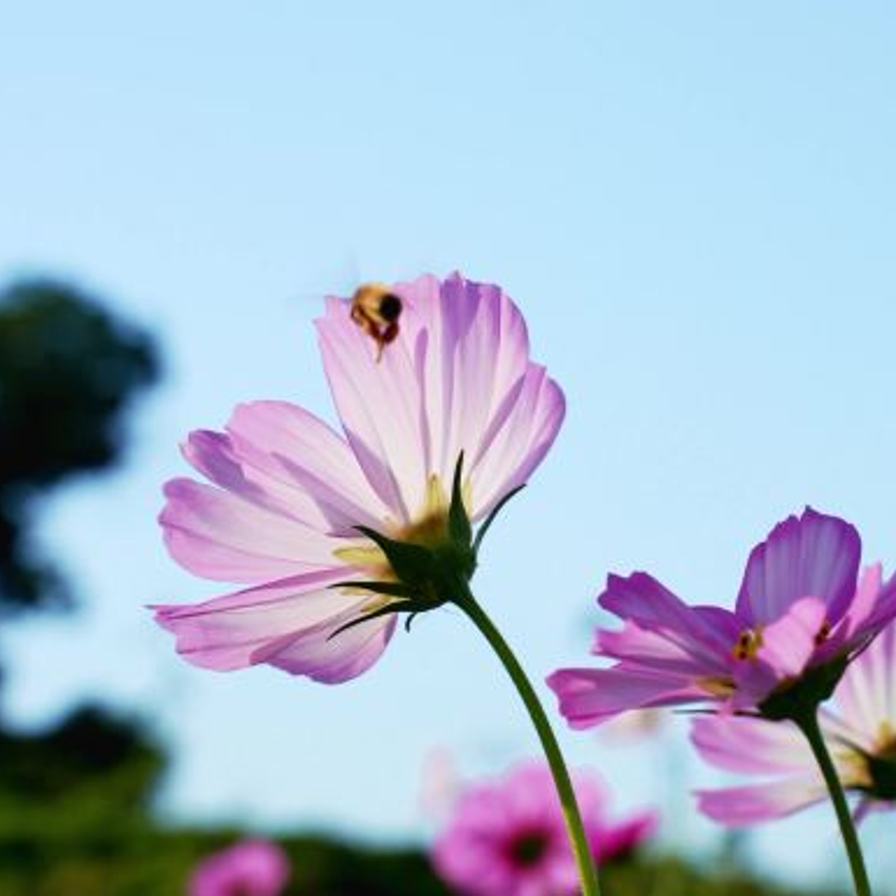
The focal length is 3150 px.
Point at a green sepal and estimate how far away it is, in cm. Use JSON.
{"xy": [385, 613], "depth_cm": 45.9}
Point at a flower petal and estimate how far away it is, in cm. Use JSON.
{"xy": [480, 387], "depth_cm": 45.9}
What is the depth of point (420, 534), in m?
0.461
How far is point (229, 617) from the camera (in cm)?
44.0
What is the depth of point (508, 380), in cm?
45.3
